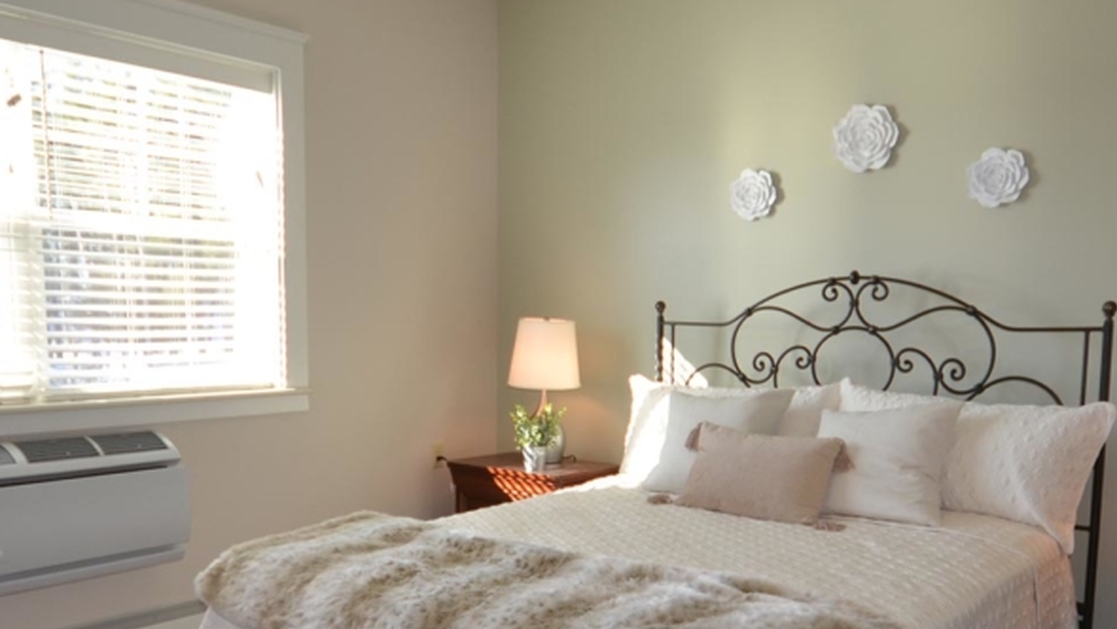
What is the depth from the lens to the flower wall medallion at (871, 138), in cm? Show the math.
Opposite edges: (832, 136), (902, 136)
Physical size across the line of sight ≈ 25.4 cm
Size in pixels = 902 - 832 = 70 px
Focal length ≈ 960 px
Distance = focal length × physical size / size in pixels = 960 × 25.4 / 70 = 348.3 cm
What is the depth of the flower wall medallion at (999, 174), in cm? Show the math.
Opposite edges: (966, 177), (1032, 177)
Physical size across the line of sight ≈ 22.0 cm
Size in pixels = 1032 - 966 = 66 px
Distance = focal length × physical size / size in pixels = 960 × 22.0 / 66 = 320.0 cm
